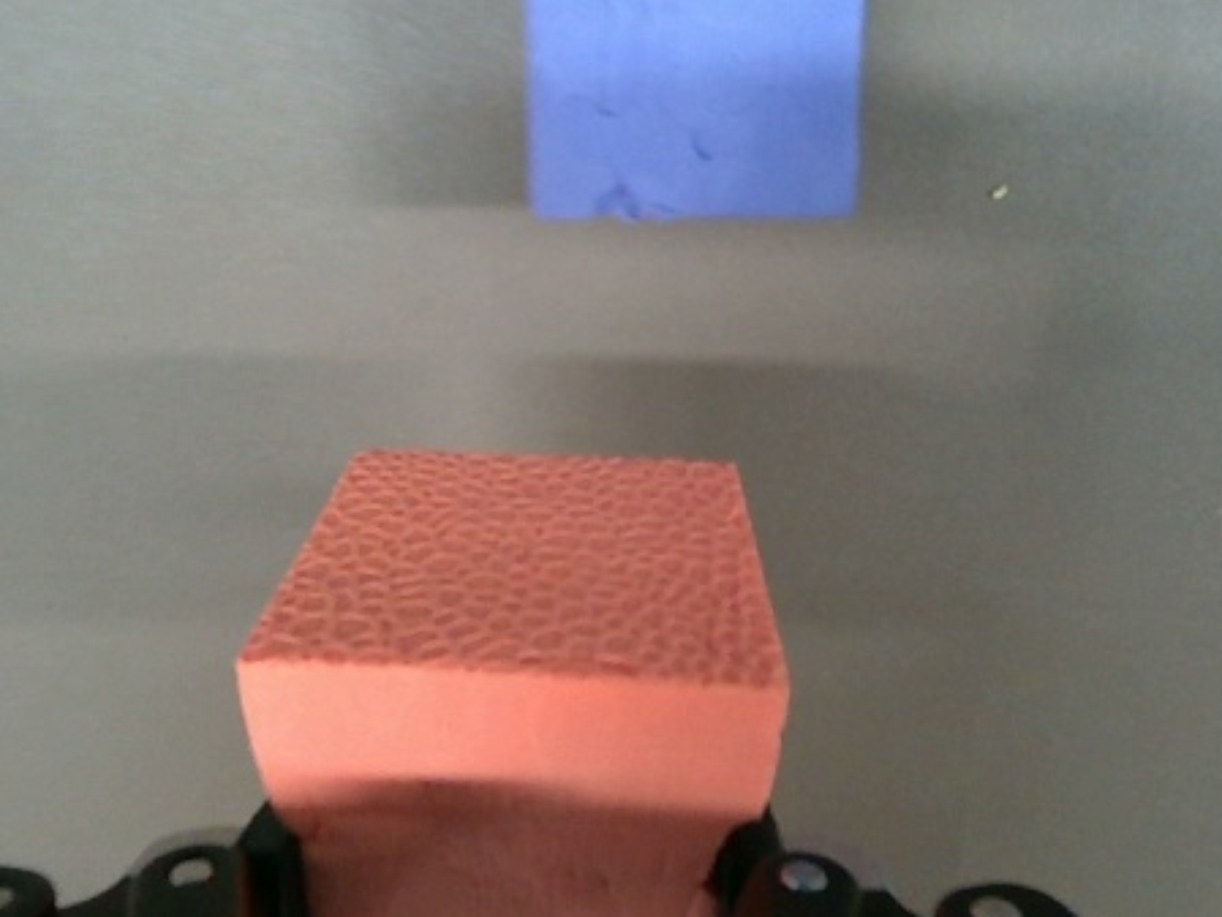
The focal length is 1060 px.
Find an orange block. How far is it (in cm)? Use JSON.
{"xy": [513, 670], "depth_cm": 11.4}
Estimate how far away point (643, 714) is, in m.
0.115
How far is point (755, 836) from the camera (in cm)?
12.7
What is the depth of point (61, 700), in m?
0.291
